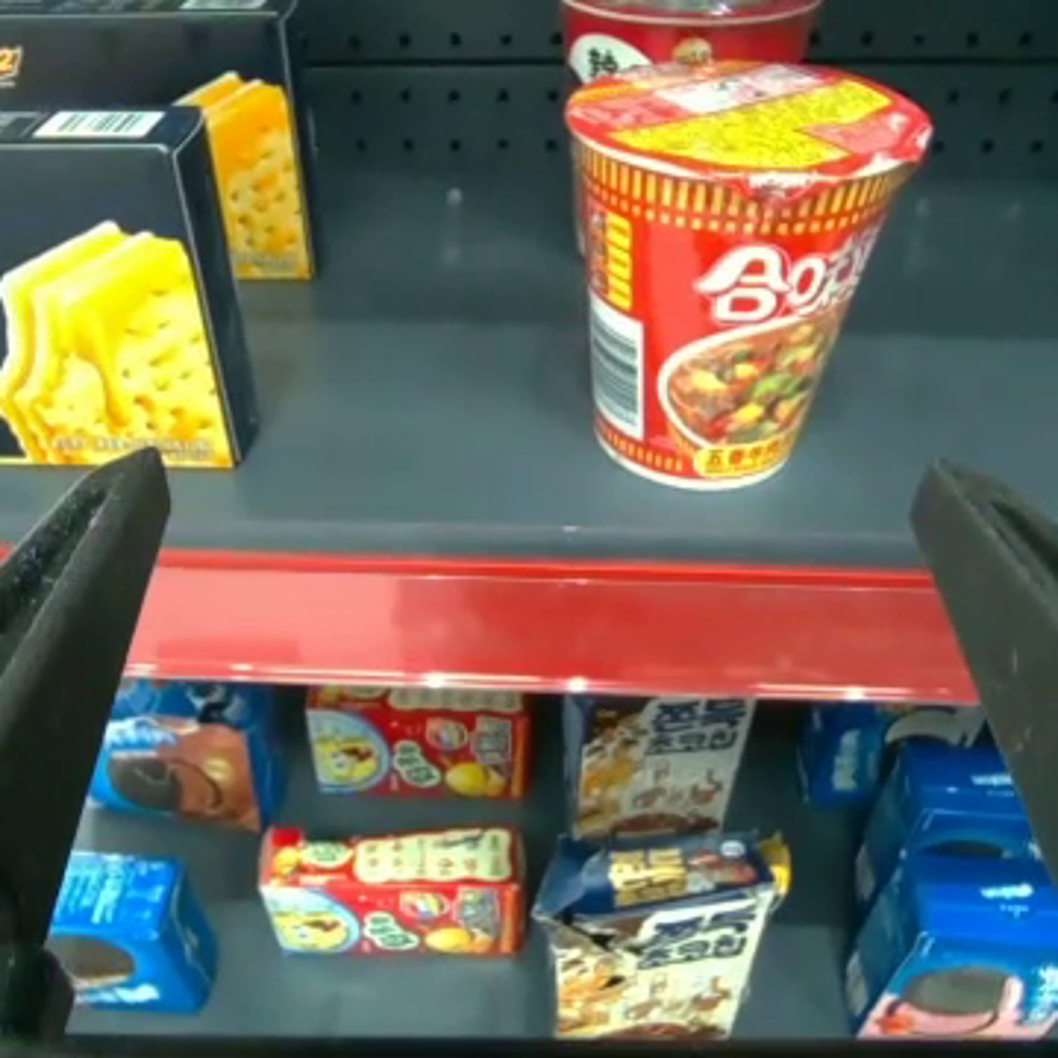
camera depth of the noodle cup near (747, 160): 22.7cm.
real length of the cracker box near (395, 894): 15.2cm.
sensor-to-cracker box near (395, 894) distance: 56.2cm.
